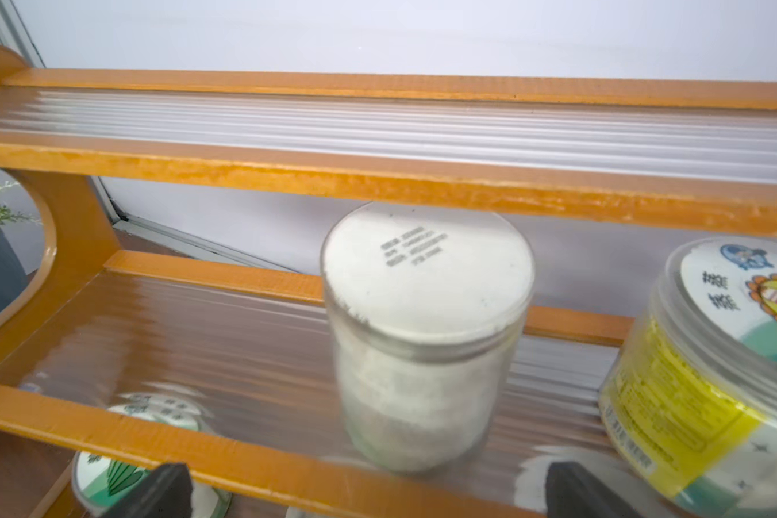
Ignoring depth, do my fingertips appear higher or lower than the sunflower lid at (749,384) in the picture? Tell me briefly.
The fingertips are lower in the picture.

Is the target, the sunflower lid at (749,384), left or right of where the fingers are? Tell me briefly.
Should be right.

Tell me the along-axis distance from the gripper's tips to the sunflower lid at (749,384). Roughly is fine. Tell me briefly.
Still 0.04 metres.

